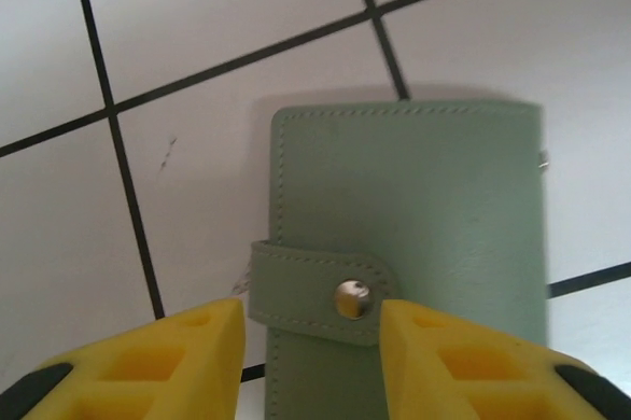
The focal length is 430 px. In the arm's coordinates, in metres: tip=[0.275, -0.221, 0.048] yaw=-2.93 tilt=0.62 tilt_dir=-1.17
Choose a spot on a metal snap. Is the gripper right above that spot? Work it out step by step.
Metal snap: pixel (352, 297)
Spot straight below the gripper: (321, 304)
Error right in the image ≈ 0.009 m
Error up in the image ≈ 0.002 m
Image right, in the arm's axes = (cos(yaw), sin(yaw)) = (cos(-2.93), sin(-2.93)) = (-0.978, -0.210)
Image up, in the arm's axes = (-sin(yaw), cos(yaw)) = (0.210, -0.978)
Move = error right × image right + error up × image up = 0.009 × (-0.978, -0.210) + 0.002 × (0.210, -0.978) = (-0.008, -0.004) m
Target = tip + move = (0.275, -0.221) + (-0.008, -0.004) = (0.267, -0.225) m
Distance to move = √((-0.008)² + (-0.004)²) = 0.009 m
Lined up (within 0.02 m)? 0.009 < 0.02, so yes
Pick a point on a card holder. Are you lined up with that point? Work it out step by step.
Card holder: pixel (416, 194)
Spot straight below the gripper: (321, 304)
Error right in the image ≈ 0.026 m
Error up in the image ≈ 0.029 m
Image right, in the arm's axes = (cos(yaw), sin(yaw)) = (cos(-2.93), sin(-2.93)) = (-0.978, -0.210)
Image up, in the arm's axes = (-sin(yaw), cos(yaw)) = (0.210, -0.978)
Move = error right × image right + error up × image up = 0.026 × (-0.978, -0.210) + 0.029 × (0.210, -0.978) = (-0.019, -0.034) m
Target = tip + move = (0.275, -0.221) + (-0.019, -0.034) = (0.256, -0.255) m
Distance to move = √((-0.019)² + (-0.034)²) = 0.039 m
Lined up (within 0.02 m)? 0.039 ≥ 0.02, so no
